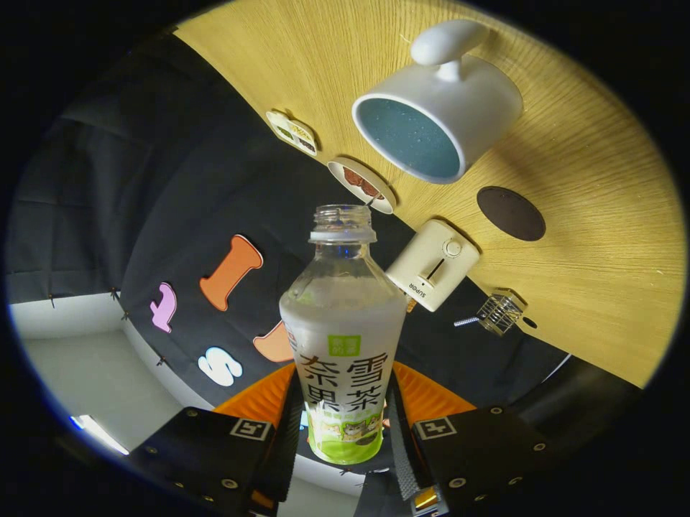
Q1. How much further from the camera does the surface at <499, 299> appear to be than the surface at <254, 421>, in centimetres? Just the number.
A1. 37.7

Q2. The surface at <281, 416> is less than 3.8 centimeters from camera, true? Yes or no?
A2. no

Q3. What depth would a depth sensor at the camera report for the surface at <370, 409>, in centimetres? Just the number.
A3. 10.3

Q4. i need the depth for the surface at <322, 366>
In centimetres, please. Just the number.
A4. 9.2

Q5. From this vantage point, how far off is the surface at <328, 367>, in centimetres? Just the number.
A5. 9.2

